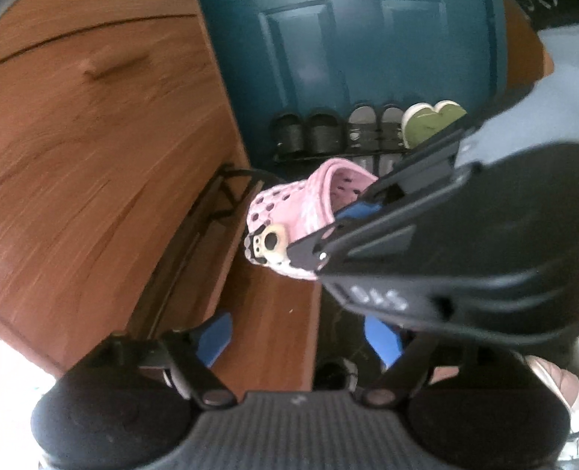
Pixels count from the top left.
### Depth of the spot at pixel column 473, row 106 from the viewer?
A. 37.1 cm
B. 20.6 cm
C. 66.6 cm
C

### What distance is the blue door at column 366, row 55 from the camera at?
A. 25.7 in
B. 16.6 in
A

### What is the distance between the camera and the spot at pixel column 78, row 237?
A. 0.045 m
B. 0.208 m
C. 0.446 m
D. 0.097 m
B

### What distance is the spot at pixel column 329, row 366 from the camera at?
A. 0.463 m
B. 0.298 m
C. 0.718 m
A

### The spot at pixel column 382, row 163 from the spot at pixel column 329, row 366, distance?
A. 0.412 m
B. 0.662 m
B

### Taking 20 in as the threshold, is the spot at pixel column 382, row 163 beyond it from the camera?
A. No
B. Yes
B

